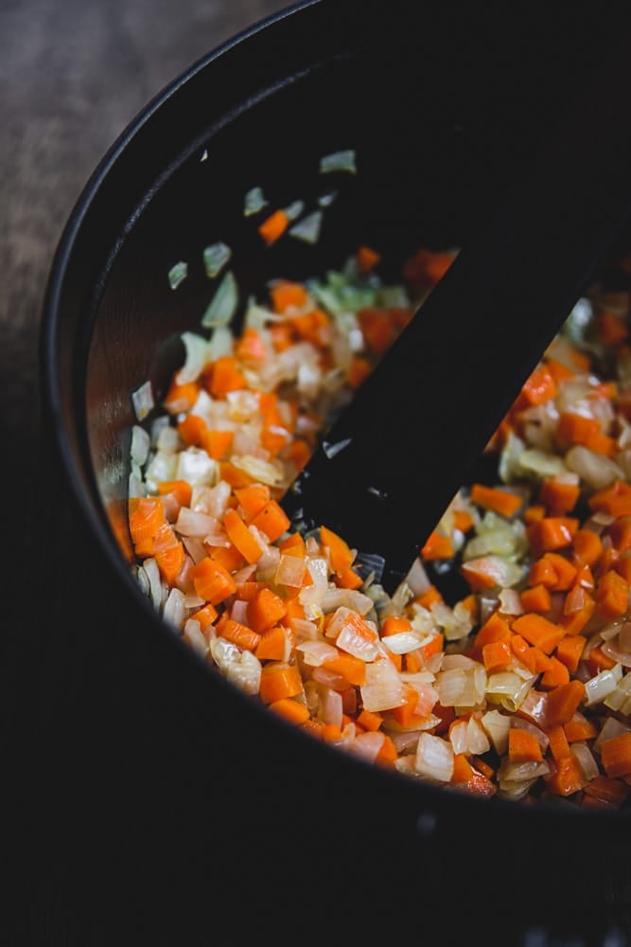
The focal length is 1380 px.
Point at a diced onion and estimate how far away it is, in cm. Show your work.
Location: (222, 303)
Edge pixels: (209, 328), (234, 275)
Span in pixels = √((234 − 209)² + (328 − 275)²) = 59 px
True span ≈ 1.5 cm
Depth = focal length × true span / span in pixels = 1380 × 1.5 / 59 = 35.1 cm
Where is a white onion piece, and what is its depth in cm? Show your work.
Location: (592, 467)
Edge pixels: (567, 453), (622, 479)
Span in pixels = √((622 − 567)² + (479 − 453)²) = 61 px
True span ≈ 1.5 cm
Depth = focal length × true span / span in pixels = 1380 × 1.5 / 61 = 33.9 cm
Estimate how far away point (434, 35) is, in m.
0.32
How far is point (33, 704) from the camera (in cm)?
30.8
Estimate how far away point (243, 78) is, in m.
0.30
